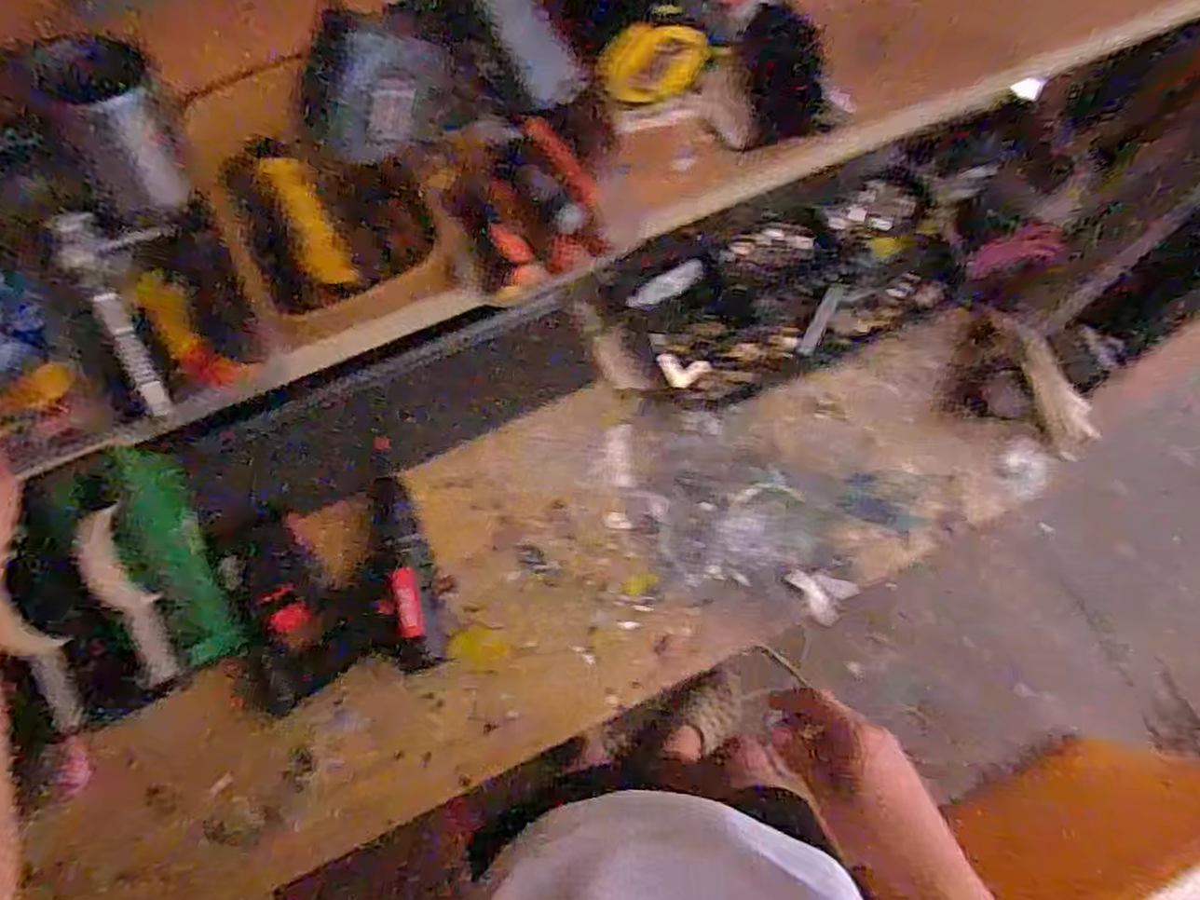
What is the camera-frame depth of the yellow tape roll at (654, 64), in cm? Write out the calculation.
Edges: (597, 64), (706, 64)
Real size across the line of sight ~ 5.4 cm
Size in the image = 706 - 597 = 109 px
Focal length ~ 700 px
Depth = focal length * real size / size in the image = 700 * 5.4 / 109 = 34.7 cm
